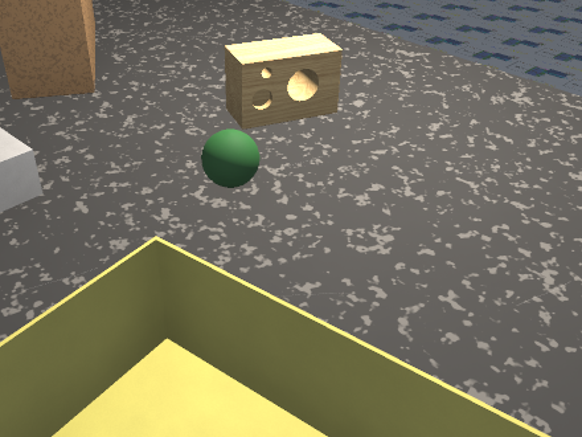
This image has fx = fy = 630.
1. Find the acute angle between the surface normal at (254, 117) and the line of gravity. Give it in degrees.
~90°
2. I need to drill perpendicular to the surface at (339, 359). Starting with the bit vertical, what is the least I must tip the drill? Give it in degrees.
~90°
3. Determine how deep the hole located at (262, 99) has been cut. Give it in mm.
~6 millimetres
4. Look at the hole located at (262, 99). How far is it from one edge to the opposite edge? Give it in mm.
~19 millimetres
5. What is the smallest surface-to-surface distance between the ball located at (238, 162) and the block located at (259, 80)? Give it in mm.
~65 millimetres
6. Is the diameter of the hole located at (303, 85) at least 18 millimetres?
Yes
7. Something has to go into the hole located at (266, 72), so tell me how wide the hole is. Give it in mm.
~9 millimetres
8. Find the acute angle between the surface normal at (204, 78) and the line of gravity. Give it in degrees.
~0°
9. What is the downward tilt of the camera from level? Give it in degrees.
~36°
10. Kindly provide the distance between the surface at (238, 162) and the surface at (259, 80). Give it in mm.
~112 millimetres
